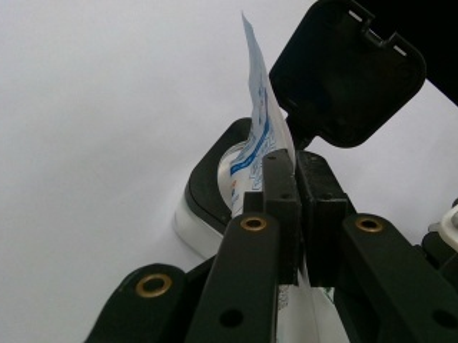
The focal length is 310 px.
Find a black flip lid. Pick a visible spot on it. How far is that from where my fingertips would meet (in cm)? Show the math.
Where the fingertips would meet: at (288, 177), depth ≈ 11.2 cm
Black flip lid: at (348, 75), depth ≈ 17.3 cm
Ahead = object depth - fingertip depth = 17.3 - 11.2 = 6.1 cm
Right of the fingertips ≈ 3.9 cm
Down from the fingertips ≈ -5.6 cm
Straight-line distance = sqrt(ahead^2 + right^2 + down^2) = sqrt(6.1^2 + 3.9^2 + (-5.6)^2) = 9.2 cm
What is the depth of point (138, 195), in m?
0.234
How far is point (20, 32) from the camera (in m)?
0.257
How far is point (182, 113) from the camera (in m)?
0.280
